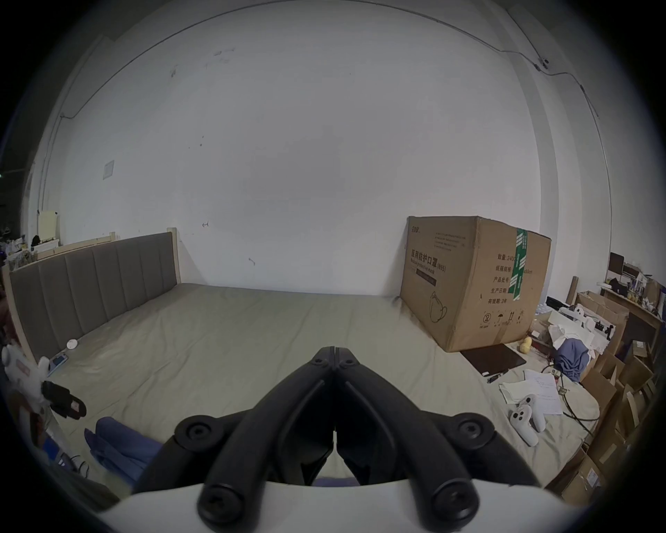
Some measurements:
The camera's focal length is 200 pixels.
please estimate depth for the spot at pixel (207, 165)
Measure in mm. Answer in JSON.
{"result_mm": 995}
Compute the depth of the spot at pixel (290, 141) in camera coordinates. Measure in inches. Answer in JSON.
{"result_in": 39.0}
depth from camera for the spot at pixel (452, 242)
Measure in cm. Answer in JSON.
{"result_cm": 65.8}
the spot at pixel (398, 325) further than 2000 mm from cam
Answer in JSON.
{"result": false}
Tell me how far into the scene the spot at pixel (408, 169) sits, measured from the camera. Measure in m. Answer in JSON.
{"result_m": 1.036}
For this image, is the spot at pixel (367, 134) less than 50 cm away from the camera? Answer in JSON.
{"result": false}
